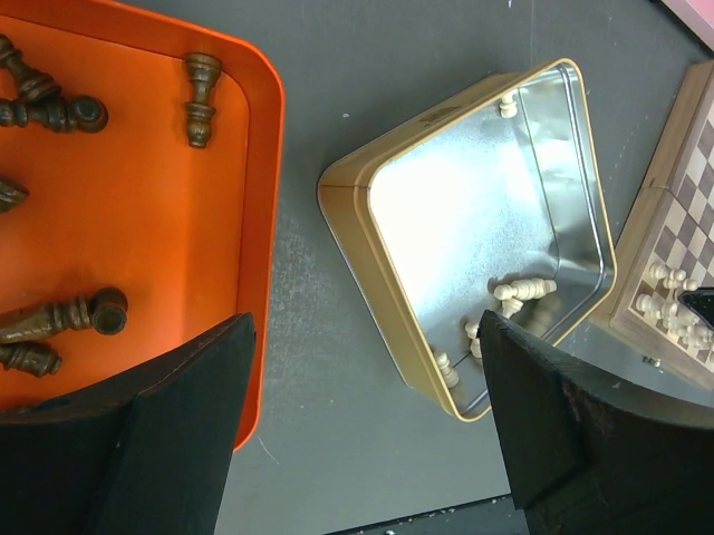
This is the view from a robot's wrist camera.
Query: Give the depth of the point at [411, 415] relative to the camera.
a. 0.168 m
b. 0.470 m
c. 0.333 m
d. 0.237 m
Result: c. 0.333 m
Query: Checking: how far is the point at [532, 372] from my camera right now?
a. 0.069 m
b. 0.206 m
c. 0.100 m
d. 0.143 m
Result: c. 0.100 m
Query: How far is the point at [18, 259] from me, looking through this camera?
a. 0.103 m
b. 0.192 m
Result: b. 0.192 m
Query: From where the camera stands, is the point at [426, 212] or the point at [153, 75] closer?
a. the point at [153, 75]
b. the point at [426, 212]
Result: a. the point at [153, 75]
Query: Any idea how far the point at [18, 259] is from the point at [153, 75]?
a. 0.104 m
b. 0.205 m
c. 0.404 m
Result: a. 0.104 m
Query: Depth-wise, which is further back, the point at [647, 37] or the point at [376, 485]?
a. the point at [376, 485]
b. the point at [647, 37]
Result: b. the point at [647, 37]
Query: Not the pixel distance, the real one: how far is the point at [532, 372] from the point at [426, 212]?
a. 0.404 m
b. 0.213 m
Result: b. 0.213 m
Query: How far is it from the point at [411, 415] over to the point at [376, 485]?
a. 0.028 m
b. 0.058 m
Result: b. 0.058 m
